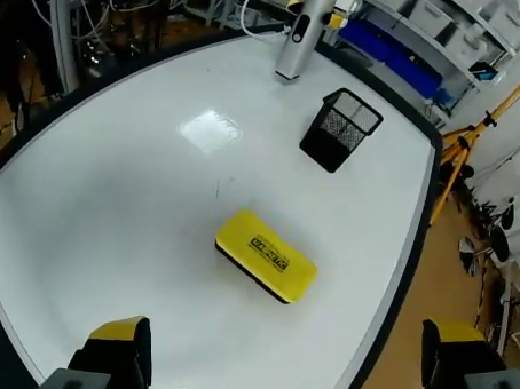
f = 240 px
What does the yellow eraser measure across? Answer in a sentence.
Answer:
Measured across, the yellow eraser comes to 5.0 centimetres.
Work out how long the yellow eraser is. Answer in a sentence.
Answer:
Tip to tip, the yellow eraser measures about 10.8 centimetres.
